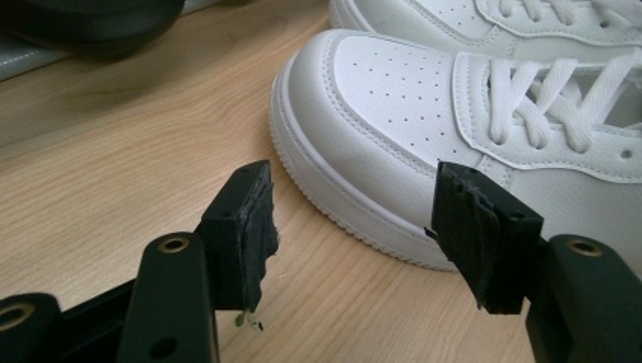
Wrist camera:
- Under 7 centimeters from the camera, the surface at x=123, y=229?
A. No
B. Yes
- A
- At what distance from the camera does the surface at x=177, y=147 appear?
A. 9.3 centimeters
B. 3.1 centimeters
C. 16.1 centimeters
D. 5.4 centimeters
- C
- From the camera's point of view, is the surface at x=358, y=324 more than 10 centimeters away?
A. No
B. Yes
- B
